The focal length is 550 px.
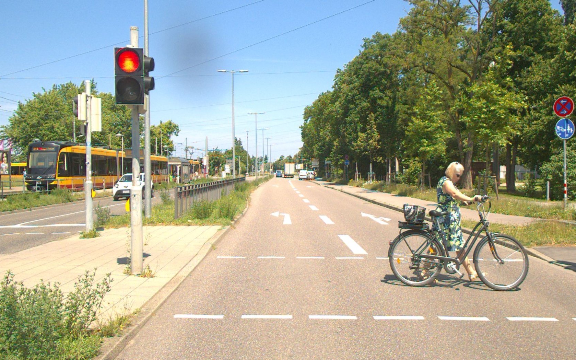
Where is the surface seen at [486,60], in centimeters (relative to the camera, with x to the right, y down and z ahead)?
(1307, -747, 3625)

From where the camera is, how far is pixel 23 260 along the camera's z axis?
29.7 ft

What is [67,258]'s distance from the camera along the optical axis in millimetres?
9063

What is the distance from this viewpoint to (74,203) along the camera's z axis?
2924 centimetres

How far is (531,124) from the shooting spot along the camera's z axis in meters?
32.3

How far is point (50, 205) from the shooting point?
2637cm

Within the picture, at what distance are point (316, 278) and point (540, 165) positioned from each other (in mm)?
27378

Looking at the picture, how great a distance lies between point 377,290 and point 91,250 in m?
5.59

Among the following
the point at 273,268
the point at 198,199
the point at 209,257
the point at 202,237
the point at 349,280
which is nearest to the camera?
the point at 349,280

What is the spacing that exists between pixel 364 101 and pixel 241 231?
47287 millimetres

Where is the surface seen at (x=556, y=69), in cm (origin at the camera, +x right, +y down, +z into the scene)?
(1624, -635, 3328)

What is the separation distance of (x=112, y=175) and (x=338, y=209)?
29759 mm

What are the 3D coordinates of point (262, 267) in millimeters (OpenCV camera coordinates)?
(-405, 1320, 8754)

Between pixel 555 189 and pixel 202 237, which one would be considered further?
pixel 555 189

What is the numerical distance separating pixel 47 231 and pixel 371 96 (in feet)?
156

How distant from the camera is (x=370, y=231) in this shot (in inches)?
565

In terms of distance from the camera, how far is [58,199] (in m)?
27.8

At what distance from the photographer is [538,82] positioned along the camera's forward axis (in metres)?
34.0

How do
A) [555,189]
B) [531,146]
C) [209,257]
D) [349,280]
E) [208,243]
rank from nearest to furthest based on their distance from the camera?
[349,280] < [209,257] < [208,243] < [555,189] < [531,146]

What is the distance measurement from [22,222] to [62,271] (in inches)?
472

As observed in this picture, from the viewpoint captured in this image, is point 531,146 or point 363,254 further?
point 531,146

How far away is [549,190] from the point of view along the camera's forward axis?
996 inches

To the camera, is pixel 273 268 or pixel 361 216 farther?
pixel 361 216
